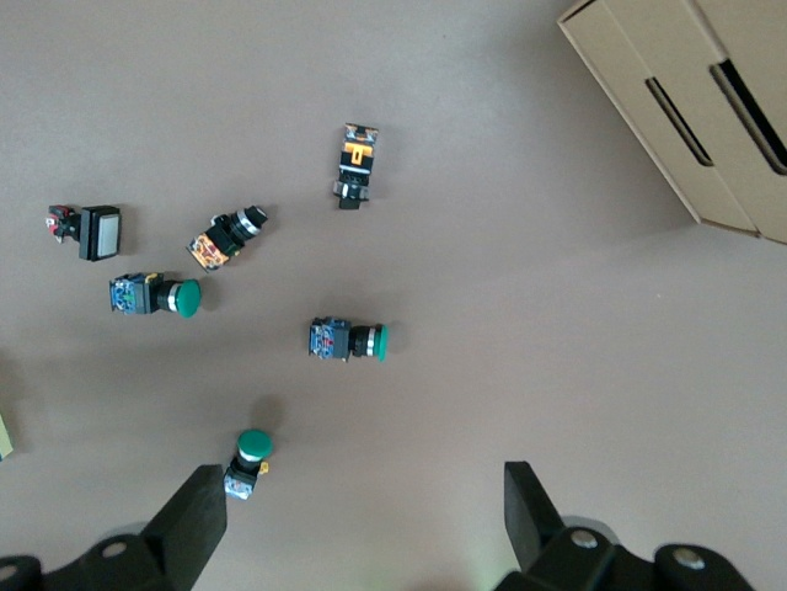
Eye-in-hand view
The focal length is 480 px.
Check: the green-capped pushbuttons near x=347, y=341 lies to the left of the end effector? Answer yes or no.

Yes

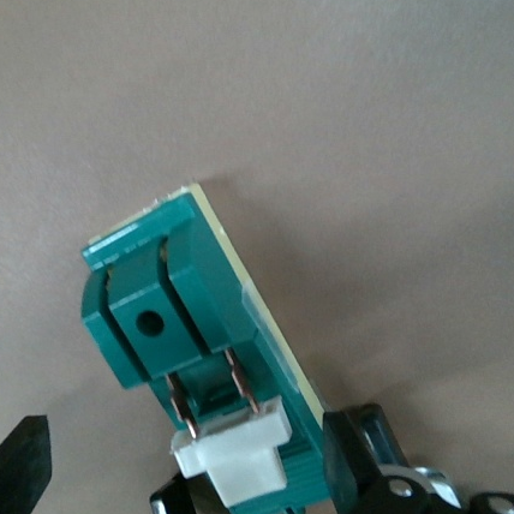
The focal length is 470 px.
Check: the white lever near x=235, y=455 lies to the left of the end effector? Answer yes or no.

No

